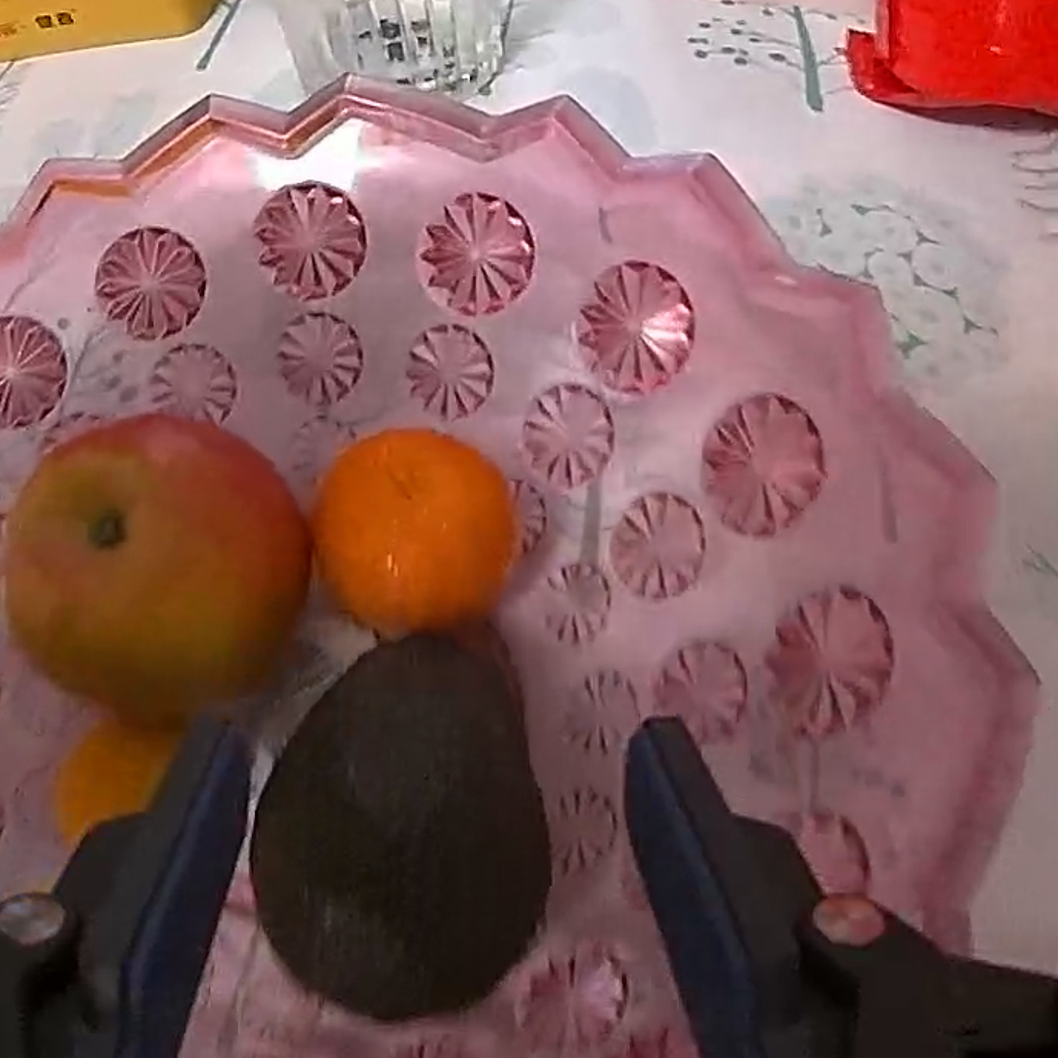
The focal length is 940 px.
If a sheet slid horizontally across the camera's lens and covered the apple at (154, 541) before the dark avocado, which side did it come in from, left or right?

left

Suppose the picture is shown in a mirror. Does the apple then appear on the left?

no

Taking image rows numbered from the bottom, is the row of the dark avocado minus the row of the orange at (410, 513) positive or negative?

negative

